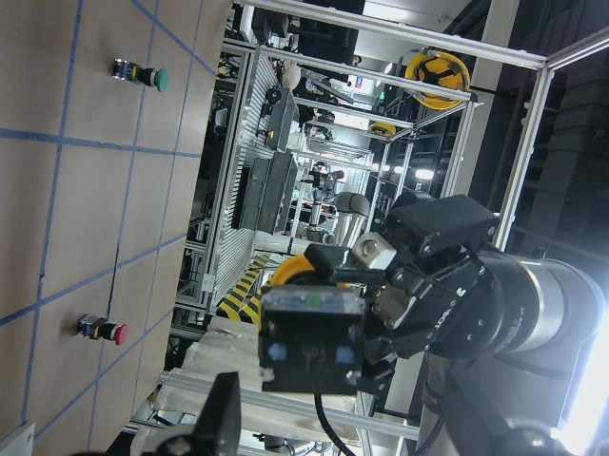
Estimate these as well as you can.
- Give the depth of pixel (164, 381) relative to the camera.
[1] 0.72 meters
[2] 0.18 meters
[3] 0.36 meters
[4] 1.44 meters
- [4] 1.44 meters
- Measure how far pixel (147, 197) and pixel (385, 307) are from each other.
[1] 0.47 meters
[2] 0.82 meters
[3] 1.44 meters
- [2] 0.82 meters
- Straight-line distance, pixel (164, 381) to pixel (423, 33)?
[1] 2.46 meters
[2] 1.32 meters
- [2] 1.32 meters
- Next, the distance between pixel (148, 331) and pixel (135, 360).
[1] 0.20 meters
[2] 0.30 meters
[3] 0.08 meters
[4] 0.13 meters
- [3] 0.08 meters
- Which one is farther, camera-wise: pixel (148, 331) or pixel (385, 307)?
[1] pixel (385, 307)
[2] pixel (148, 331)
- [2] pixel (148, 331)
